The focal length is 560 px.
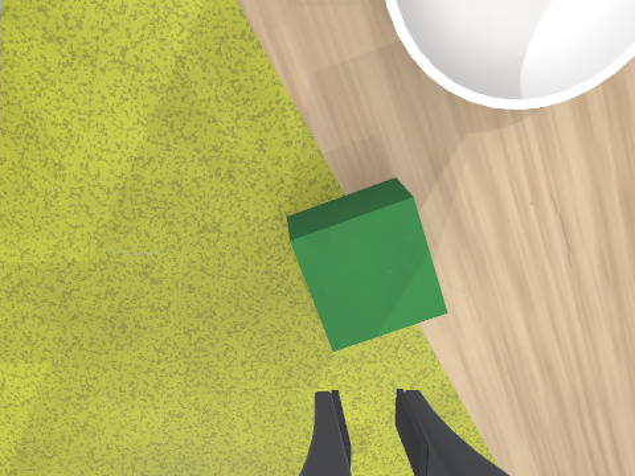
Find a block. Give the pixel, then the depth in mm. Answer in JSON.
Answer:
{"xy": [367, 263], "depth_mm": 194}

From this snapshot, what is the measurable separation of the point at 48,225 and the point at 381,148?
0.126 metres

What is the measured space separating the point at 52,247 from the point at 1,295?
0.029 meters

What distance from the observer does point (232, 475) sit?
25.3 centimetres

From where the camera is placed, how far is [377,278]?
196 millimetres

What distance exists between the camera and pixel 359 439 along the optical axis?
25.2cm

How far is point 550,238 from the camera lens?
0.743ft

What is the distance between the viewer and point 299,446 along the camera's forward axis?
0.251 metres

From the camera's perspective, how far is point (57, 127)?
0.194m

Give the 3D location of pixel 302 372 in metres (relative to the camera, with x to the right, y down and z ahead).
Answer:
(-0.006, 0.057, 0.237)

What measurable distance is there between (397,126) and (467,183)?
0.116 ft

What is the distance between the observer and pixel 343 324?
20.1 centimetres

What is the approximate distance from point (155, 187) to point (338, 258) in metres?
0.072

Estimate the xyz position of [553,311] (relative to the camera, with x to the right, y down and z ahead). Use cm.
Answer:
(9.8, 3.0, 23.8)

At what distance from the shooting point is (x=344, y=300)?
0.650 ft
